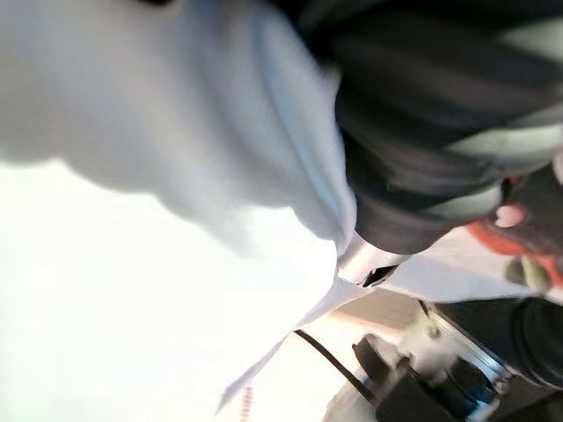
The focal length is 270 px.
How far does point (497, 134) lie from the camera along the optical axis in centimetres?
9.0

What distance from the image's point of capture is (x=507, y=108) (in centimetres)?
8.3

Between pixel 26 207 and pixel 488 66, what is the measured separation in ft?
0.505

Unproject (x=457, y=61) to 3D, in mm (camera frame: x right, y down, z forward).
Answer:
(47, -46, 76)

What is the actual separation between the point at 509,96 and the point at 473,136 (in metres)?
0.015

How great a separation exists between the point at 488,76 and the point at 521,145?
32mm

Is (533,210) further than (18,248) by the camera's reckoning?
Yes

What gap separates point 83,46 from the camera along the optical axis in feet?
0.283

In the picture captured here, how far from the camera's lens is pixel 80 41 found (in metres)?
0.086

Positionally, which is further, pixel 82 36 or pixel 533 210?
pixel 533 210

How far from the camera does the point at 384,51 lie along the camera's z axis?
81mm

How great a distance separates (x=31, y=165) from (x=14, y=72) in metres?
0.029

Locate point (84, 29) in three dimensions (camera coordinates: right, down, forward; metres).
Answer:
(-0.063, -0.062, 0.084)

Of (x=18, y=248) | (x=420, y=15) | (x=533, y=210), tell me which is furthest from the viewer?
(x=533, y=210)

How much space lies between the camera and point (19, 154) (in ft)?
0.304

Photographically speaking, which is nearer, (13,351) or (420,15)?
(420,15)

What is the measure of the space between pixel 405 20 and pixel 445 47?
0.013 m

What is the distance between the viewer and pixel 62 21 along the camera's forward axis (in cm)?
8.1

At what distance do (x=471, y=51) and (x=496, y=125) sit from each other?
0.027 meters

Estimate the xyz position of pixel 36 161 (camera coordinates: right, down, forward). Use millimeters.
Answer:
(-87, -23, 95)

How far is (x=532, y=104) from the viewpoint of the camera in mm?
81

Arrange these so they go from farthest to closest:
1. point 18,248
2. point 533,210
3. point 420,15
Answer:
1. point 533,210
2. point 18,248
3. point 420,15

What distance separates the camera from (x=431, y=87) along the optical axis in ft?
0.273
